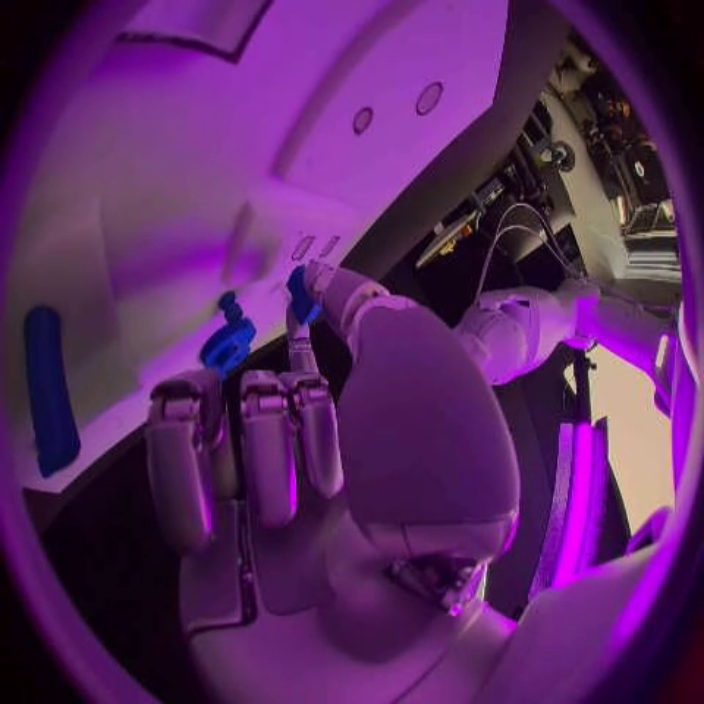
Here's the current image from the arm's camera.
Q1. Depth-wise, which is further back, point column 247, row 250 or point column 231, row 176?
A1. Point column 247, row 250

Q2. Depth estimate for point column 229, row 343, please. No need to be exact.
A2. 16cm

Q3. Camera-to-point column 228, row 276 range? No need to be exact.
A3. 11cm

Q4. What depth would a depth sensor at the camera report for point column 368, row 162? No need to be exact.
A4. 11cm

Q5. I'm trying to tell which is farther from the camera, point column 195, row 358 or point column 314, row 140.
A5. Point column 195, row 358

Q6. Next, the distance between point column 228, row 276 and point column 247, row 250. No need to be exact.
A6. 2cm

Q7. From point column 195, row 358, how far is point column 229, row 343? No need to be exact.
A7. 4cm

